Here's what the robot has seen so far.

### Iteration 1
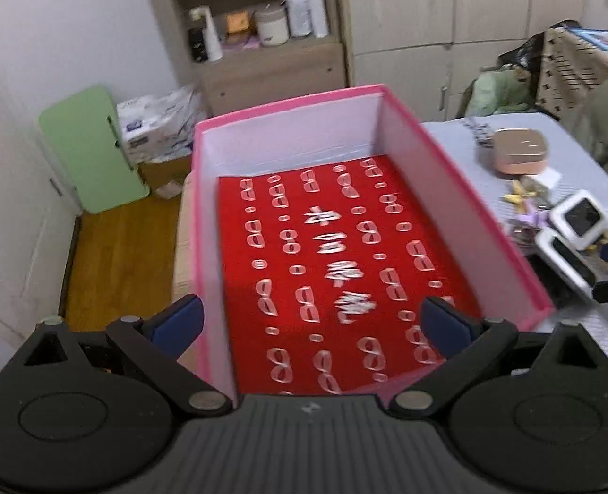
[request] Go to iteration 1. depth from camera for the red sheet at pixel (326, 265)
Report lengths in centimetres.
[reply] 31.2 centimetres.

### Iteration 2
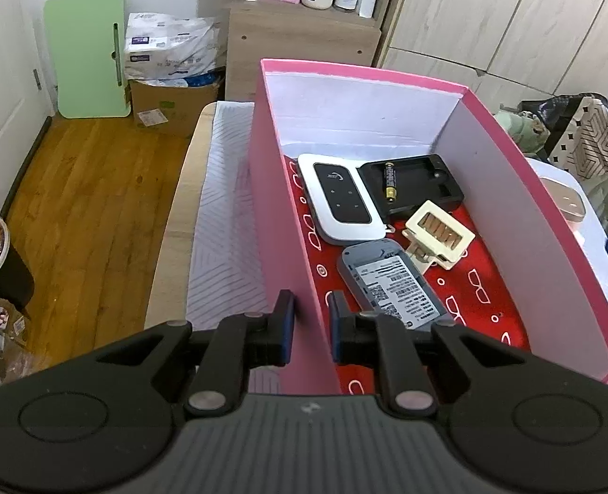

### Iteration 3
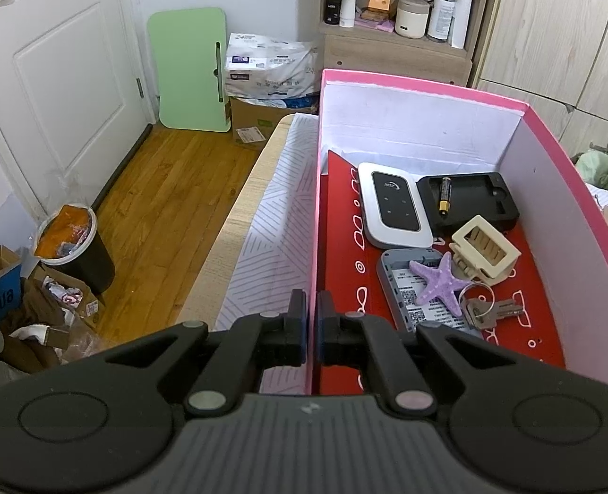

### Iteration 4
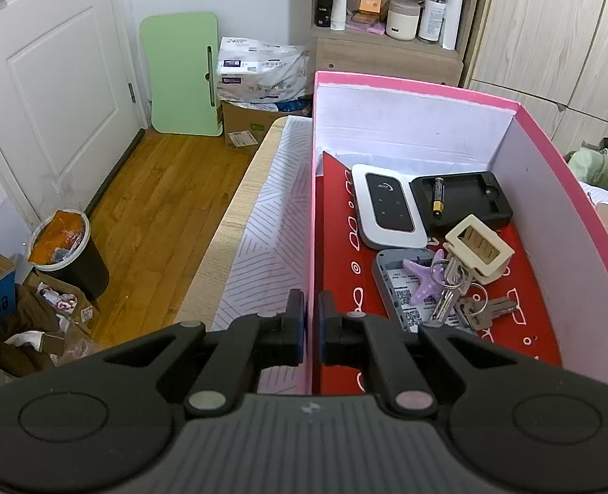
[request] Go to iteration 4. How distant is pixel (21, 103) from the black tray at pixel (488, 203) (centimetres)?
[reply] 119.9 centimetres or so.
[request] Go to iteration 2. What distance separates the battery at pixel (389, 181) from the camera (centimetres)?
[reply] Estimated at 30.9 centimetres.
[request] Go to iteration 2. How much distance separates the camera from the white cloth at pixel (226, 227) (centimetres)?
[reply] That's 28.4 centimetres.
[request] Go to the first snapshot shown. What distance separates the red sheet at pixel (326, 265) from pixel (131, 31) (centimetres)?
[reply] It's about 131.2 centimetres.
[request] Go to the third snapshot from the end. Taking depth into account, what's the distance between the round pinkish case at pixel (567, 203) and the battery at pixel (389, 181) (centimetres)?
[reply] I'd say 24.2 centimetres.
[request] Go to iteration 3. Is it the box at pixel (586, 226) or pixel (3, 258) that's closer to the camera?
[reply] Going with the box at pixel (586, 226).
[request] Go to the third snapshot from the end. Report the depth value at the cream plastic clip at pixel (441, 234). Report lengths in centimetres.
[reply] Somewhere near 28.6 centimetres.
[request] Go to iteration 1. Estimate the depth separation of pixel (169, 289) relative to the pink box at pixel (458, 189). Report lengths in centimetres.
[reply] Looks like 95.1 centimetres.
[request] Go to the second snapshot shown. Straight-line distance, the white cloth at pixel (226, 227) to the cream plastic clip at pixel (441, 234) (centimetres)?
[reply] roughly 17.9 centimetres
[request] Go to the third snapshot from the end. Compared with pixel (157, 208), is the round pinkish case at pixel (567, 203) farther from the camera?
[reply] Nope
